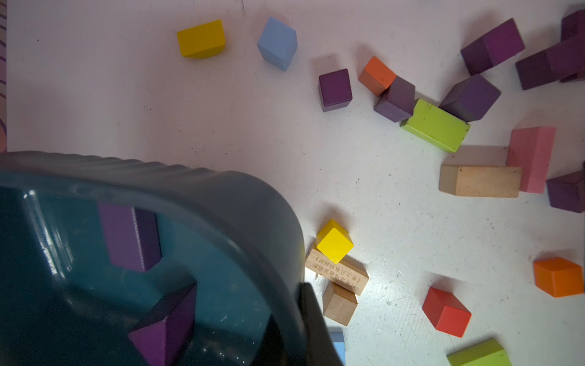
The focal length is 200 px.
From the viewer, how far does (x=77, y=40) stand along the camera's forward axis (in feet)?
0.82

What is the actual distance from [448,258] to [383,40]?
0.25m

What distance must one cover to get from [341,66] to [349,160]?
0.10 m

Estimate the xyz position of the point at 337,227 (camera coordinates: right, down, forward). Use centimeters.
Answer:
(4.9, 5.0, 22.9)

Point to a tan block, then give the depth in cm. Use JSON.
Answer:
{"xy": [479, 181], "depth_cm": 20.3}

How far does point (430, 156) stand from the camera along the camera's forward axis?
9.13 inches

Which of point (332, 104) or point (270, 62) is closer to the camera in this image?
point (332, 104)

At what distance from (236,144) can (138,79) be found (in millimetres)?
142

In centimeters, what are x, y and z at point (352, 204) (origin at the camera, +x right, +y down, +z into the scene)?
(7.1, 2.8, 24.6)

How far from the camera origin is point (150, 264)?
128 millimetres

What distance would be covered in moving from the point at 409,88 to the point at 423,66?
0.107ft

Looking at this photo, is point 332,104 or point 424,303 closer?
point 332,104

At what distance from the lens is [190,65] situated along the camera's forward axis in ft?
0.80

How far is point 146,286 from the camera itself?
15.5 cm

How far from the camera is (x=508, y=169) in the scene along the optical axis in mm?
200

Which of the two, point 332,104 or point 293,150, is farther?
point 293,150

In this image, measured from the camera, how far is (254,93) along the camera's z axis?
0.24 metres

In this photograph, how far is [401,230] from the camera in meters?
0.24
